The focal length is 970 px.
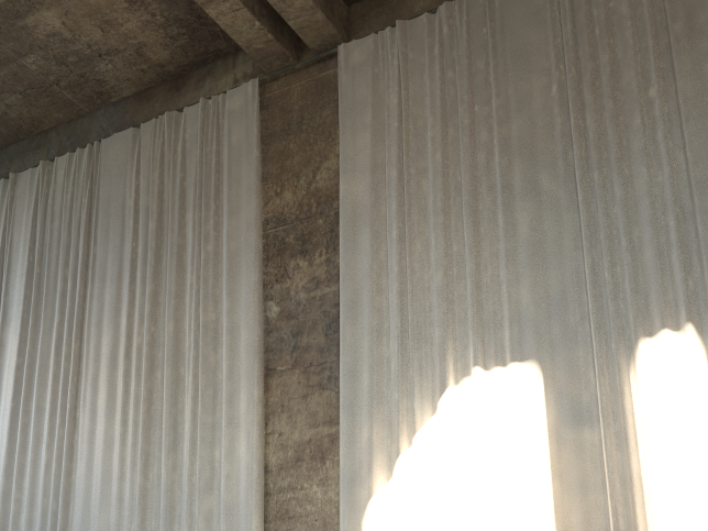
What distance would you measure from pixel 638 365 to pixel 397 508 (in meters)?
2.49

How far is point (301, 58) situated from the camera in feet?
39.1

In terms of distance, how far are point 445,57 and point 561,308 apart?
10.8 feet

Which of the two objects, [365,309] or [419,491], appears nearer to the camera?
[419,491]

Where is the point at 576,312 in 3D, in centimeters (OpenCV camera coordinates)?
(198, 42, 859)

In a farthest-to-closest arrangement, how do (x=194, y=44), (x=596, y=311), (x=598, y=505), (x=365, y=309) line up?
(x=194, y=44), (x=365, y=309), (x=596, y=311), (x=598, y=505)

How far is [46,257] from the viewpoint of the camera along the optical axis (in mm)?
12572

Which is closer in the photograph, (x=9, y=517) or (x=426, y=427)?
(x=426, y=427)

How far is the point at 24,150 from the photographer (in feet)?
46.0

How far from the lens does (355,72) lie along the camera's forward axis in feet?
36.6

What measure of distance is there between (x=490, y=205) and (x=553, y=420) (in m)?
2.33

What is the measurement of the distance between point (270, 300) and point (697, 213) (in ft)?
15.0

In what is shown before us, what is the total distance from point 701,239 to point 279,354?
443cm

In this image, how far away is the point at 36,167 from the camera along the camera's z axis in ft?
44.3

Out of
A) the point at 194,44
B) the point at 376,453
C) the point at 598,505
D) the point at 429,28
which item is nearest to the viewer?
the point at 598,505

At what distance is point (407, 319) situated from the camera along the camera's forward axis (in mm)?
9526

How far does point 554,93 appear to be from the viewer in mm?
9686

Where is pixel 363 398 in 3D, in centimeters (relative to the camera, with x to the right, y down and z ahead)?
(9, 129, 936)

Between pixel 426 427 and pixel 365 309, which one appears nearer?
pixel 426 427

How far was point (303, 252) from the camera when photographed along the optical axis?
10.7 meters

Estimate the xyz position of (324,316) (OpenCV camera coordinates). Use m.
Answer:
(-0.31, 0.53, 10.21)

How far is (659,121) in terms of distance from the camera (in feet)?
29.4

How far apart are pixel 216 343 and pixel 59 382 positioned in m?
2.32
